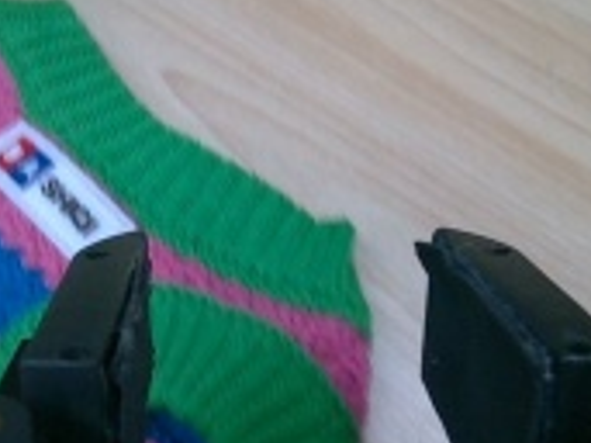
Pixel (554, 344) lies at roughly 0.072 m from the camera.
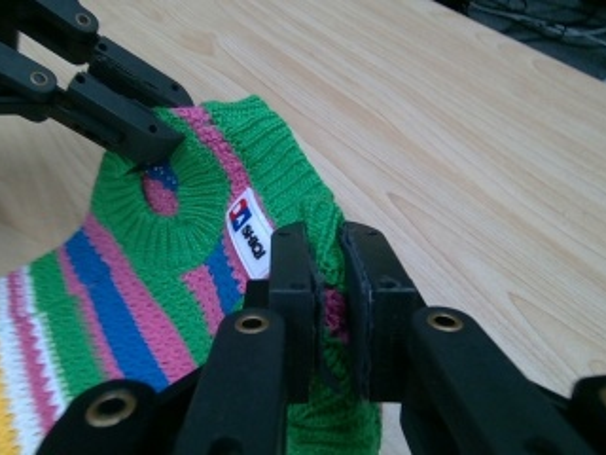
Pixel (601, 50) lies at roughly 1.468 m from the camera.
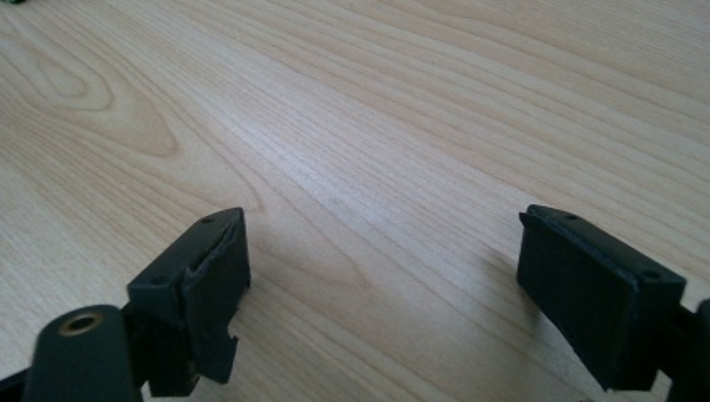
Pixel (354, 235) lies at roughly 0.112 m from the camera.
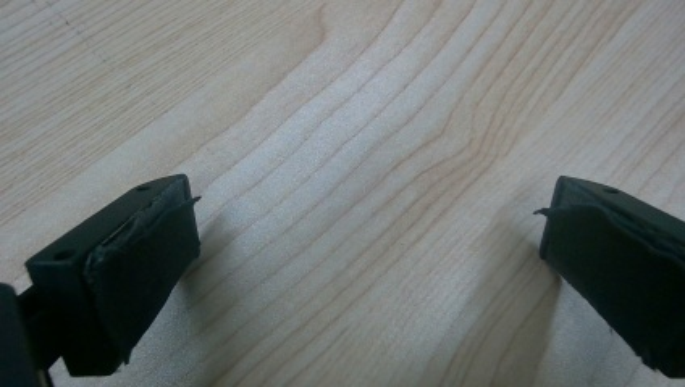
Pixel (664, 39) lies at roughly 0.129 m from the camera.
